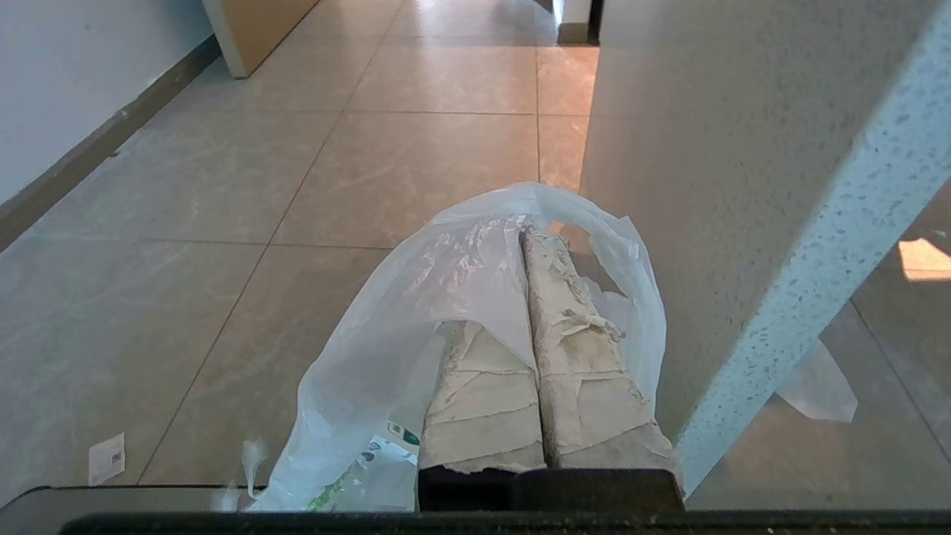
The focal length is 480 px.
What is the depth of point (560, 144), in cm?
134.1
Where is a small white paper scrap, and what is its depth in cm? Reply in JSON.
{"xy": [106, 458], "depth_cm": 74.3}
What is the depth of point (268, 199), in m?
1.19
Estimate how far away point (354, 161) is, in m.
1.30
